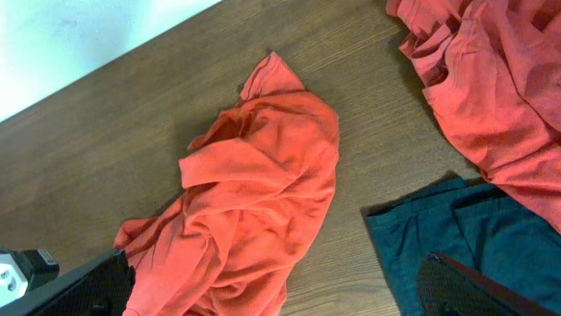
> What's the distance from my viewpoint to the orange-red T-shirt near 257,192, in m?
~0.34m
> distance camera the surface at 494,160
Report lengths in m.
~0.32m
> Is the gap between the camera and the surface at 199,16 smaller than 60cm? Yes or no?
yes
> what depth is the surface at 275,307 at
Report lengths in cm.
~36cm
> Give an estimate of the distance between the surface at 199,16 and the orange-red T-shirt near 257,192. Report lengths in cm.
~27cm
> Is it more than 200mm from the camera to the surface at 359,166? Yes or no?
yes
